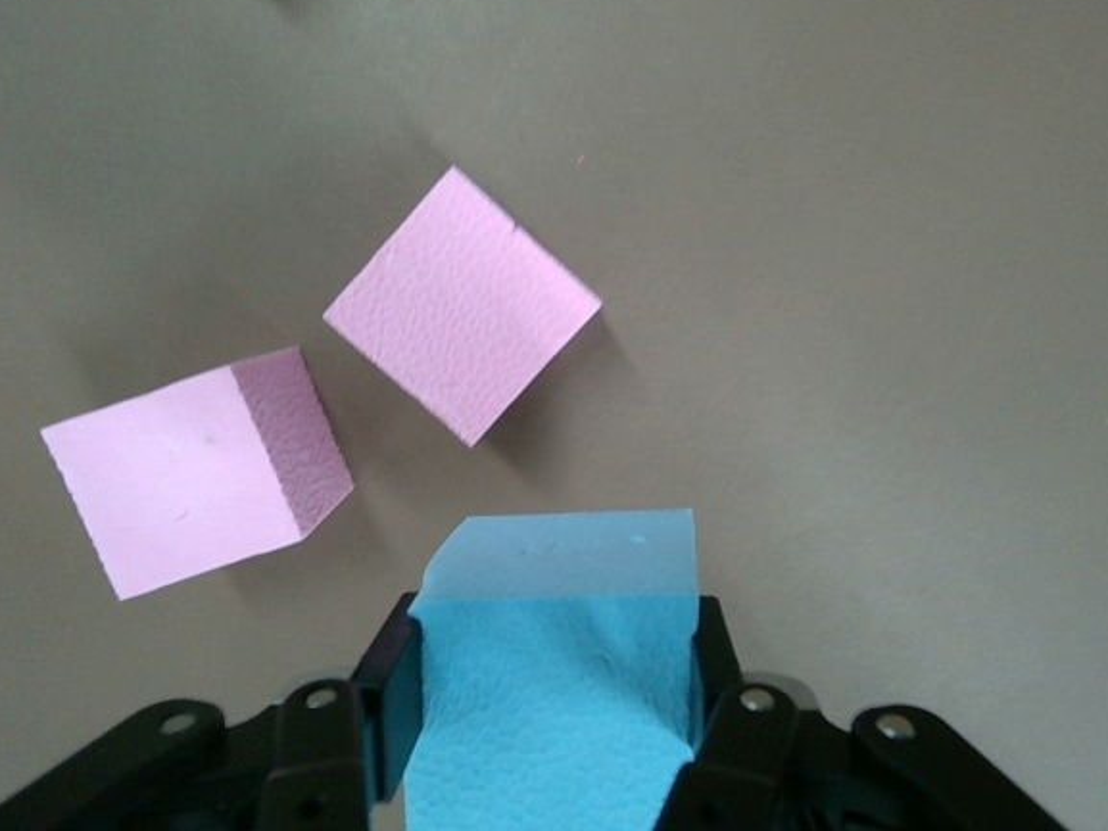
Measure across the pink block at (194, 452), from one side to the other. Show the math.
Real size: about 5.9 cm
Edge pixels: (171, 384), (233, 562)
Size in pixels = sqrt((233 - 171)^2 + (562 - 384)^2) = 188 px
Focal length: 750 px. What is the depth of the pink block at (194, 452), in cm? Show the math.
Distance from the camera = focal length * real size / size in pixels = 750 * 5.9 / 188 = 23.5 cm
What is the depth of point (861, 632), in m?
0.311
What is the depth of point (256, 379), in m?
0.242
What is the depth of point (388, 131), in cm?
27.6
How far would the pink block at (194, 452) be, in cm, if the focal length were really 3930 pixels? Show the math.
Distance from the camera = focal length * real size / size in pixels = 3930 * 5.9 / 188 = 123.3 cm
